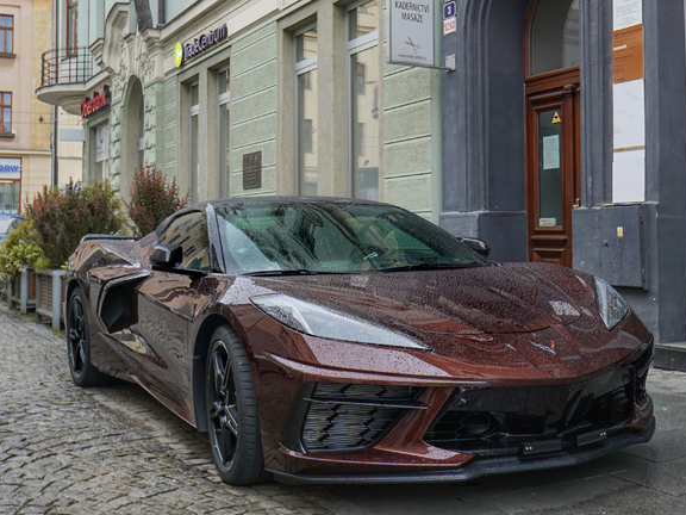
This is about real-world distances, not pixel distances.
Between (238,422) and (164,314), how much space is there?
1099 mm

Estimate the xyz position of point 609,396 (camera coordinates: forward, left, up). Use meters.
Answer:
(3.08, -1.02, -0.53)

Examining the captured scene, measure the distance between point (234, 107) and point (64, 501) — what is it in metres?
11.0

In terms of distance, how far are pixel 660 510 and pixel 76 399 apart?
12.1 feet

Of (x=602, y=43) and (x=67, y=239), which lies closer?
(x=602, y=43)

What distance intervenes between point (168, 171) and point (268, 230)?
13050 mm

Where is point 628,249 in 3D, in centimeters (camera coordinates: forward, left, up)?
(619, -219, 6)

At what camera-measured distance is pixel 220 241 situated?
3914mm

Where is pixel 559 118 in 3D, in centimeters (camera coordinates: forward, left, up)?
(799, -215, 138)

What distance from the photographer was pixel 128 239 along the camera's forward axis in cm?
629

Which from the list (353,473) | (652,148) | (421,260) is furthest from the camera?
(652,148)

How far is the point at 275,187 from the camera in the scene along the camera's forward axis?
1219 cm

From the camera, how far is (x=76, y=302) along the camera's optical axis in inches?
234

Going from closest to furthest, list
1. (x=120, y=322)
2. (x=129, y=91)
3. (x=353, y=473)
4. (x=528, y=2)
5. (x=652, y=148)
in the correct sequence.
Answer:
1. (x=353, y=473)
2. (x=120, y=322)
3. (x=652, y=148)
4. (x=528, y=2)
5. (x=129, y=91)

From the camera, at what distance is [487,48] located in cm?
817

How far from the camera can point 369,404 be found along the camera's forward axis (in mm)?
2827

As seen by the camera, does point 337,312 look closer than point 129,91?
Yes

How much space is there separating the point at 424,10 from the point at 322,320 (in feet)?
20.1

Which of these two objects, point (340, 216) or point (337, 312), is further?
point (340, 216)

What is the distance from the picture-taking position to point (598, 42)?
6.55 metres

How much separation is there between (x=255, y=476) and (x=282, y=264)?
0.97 m

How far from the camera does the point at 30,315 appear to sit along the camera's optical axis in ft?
34.2

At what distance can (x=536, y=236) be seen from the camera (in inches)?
324
